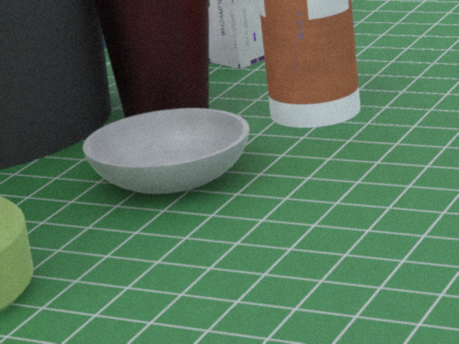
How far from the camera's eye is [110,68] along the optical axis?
42.04 inches

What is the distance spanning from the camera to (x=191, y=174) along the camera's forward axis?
799mm

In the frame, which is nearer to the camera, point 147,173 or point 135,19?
point 147,173

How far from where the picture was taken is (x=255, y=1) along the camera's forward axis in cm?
102.6

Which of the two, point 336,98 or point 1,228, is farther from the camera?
point 336,98

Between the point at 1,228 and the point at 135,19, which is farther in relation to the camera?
the point at 135,19

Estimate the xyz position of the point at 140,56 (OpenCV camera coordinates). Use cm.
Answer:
(-5.5, -7.0, 90.0)

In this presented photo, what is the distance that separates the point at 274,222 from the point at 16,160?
0.655ft

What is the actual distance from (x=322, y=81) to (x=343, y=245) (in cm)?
18.2

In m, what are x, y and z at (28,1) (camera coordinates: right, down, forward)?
(-0.119, -0.101, 0.871)

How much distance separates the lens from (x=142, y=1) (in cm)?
88.2

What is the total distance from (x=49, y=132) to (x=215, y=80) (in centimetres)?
15.4

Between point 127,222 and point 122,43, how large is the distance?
0.152 metres

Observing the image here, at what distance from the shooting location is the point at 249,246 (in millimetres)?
747

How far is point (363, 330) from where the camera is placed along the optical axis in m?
0.649

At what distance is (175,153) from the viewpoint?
870mm

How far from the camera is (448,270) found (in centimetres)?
69.5
